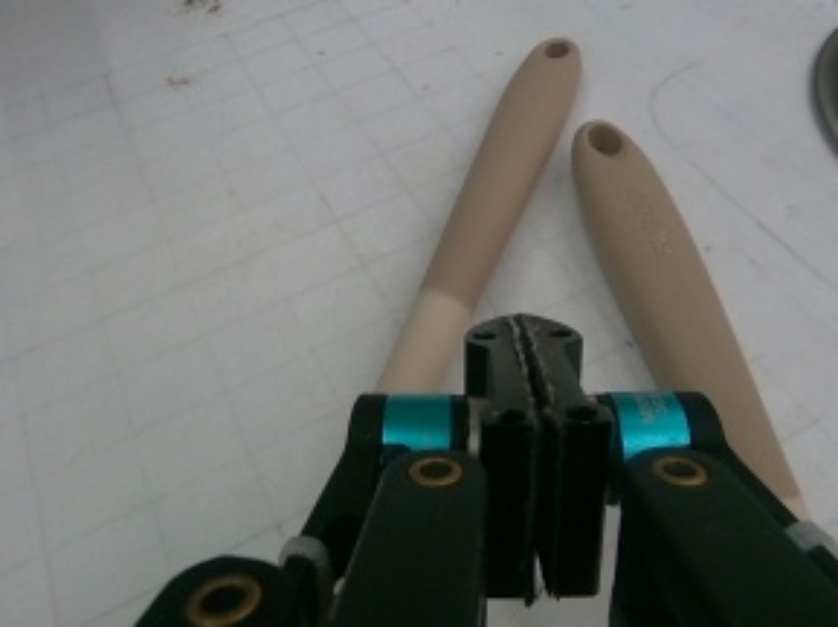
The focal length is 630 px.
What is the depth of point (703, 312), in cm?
14.0
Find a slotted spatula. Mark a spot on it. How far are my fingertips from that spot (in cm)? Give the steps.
Where the fingertips would meet: pixel (503, 383), depth ≈ 11.2 cm
Slotted spatula: pixel (665, 274), depth ≈ 14.7 cm
Forward = object depth - fingertip depth = 14.7 - 11.2 = 3.5 cm
Right of the fingertips ≈ 4.1 cm
Down from the fingertips ≈ -2.3 cm
Distance = sqrt(forward^2 + right^2 + down^2) = sqrt(3.5^2 + 4.1^2 + (-2.3)^2) = 5.9 cm
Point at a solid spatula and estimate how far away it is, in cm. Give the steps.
Position in the image: (491, 187)
Opposite edges: (452, 206), (513, 234)
Apparent size = sqrt((513 - 452)^2 + (234 - 206)^2) = 67 px
Real size ≈ 1.8 cm
Depth = focal length * real size / apparent size = 630 * 1.8 / 67 = 16.9 cm
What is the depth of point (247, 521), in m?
0.14
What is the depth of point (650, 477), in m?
0.07
